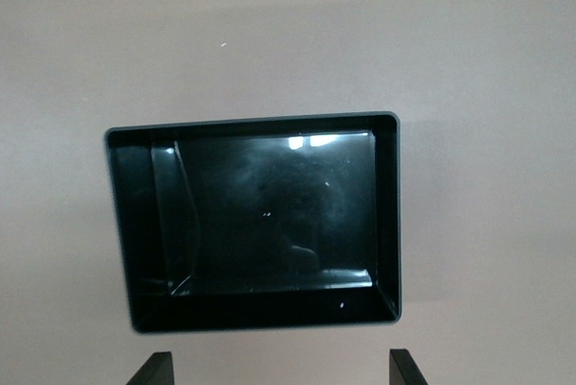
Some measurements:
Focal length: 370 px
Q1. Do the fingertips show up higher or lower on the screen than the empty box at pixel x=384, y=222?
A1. Lower.

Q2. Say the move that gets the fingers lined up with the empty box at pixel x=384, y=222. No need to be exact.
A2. Right: 12 cm, then up: 2 cm.

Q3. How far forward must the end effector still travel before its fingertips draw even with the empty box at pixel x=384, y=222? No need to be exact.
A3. 31 cm.

